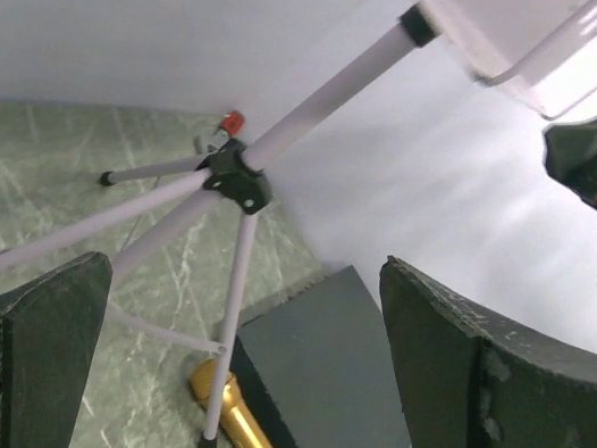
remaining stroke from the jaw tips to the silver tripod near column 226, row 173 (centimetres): 16.0
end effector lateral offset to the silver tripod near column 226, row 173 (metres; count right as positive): -0.022
